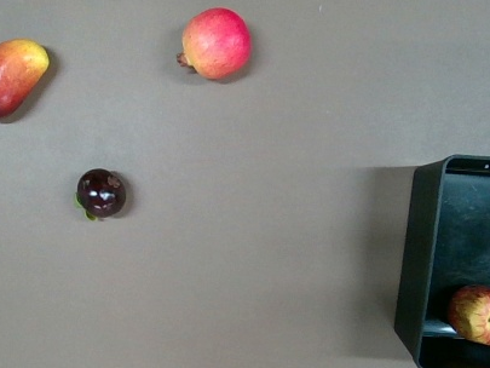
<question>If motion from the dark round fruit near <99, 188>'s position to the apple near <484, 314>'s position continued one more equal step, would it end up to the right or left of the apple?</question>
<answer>right</answer>
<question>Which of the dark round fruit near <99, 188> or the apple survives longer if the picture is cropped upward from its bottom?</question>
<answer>the dark round fruit</answer>
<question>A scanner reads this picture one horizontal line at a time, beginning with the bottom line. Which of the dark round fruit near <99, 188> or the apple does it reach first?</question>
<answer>the apple</answer>
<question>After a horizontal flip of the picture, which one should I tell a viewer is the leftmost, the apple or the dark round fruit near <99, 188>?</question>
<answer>the apple</answer>
